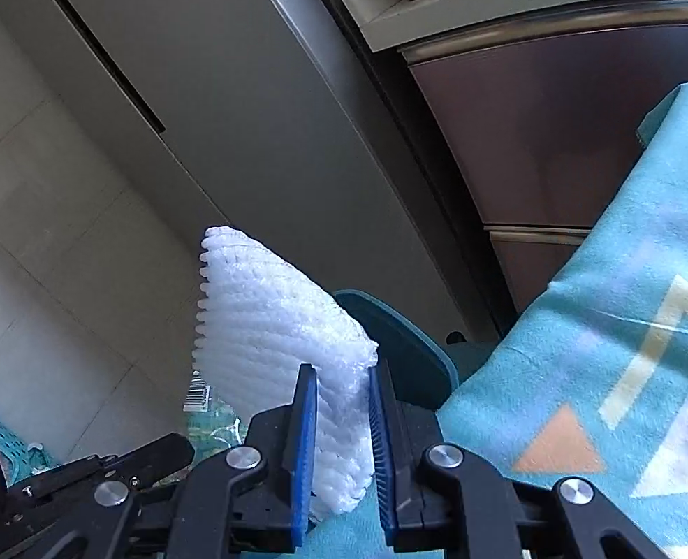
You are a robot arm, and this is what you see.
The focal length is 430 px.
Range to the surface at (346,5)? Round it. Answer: About 48 cm
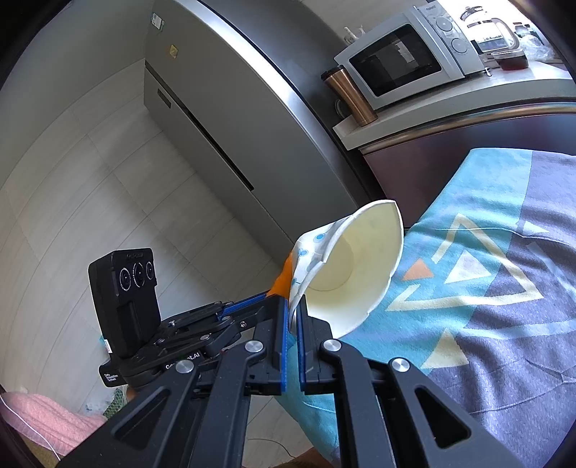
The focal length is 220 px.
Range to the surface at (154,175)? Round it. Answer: About 112 cm
